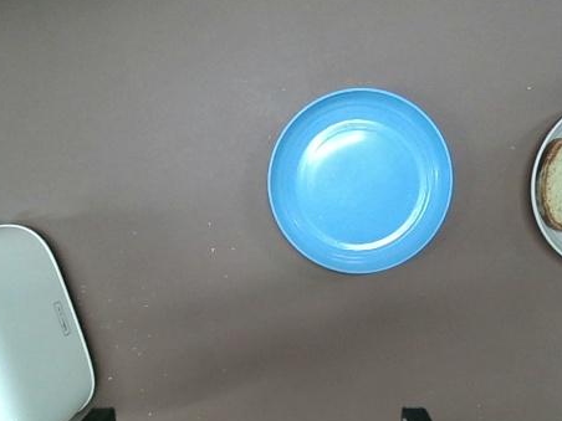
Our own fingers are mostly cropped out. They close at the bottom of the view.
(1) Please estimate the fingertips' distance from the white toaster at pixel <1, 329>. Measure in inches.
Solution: 13.8in
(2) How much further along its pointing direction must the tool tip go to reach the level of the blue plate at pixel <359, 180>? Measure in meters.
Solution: 0.377m
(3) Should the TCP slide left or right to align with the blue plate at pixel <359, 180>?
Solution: Right
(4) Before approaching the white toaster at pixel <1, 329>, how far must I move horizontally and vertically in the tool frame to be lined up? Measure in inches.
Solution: 9.5in left; 1.7in down
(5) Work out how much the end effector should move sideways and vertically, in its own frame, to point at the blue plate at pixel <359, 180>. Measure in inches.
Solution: 3.3in right; 3.5in up
